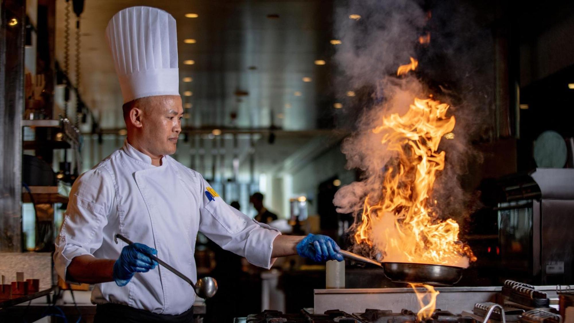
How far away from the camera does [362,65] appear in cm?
472

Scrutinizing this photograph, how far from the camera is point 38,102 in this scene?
3723 mm

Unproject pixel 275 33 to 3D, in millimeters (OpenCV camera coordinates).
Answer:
(-137, -1578, 6777)

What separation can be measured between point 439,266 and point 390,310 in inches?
19.2

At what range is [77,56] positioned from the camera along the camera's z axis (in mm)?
6305

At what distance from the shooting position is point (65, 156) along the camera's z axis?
4680 millimetres

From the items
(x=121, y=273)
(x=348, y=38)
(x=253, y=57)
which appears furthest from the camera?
(x=253, y=57)

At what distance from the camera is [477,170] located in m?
5.03

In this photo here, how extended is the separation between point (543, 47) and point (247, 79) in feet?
15.8

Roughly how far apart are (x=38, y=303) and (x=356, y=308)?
2.08 m

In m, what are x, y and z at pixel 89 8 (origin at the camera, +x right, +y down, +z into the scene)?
(-2.13, -1.65, 5.91)

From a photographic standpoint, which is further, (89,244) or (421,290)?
(421,290)

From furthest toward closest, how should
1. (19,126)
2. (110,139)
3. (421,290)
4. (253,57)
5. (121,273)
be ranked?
1. (110,139)
2. (253,57)
3. (19,126)
4. (421,290)
5. (121,273)

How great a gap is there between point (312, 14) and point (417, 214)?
3.61 m

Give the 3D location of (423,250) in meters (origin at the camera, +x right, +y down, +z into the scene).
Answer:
(0.72, 0.47, 2.91)

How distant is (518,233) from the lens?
3611mm

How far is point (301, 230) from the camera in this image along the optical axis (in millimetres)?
8273

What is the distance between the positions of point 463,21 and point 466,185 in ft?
4.93

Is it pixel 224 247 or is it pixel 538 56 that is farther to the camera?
pixel 538 56

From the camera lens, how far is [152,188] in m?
2.08

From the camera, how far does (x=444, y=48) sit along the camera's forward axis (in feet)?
16.1

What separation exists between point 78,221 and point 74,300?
1678mm

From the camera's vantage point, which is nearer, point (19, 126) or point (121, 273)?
point (121, 273)
